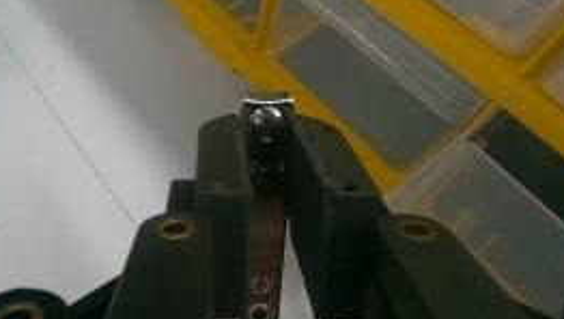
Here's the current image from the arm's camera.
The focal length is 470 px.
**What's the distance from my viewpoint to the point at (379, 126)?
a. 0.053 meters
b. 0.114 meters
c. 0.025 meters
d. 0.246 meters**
d

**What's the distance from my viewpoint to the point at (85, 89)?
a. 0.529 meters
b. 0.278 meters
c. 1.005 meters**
b

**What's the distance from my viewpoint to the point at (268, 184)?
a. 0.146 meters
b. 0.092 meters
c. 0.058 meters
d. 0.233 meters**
b

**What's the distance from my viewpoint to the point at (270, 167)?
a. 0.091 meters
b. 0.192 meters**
a

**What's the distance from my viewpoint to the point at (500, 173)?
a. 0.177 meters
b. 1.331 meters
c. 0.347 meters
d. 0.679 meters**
a

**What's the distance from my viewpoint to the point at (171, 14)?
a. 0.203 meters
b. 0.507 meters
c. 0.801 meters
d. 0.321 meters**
d

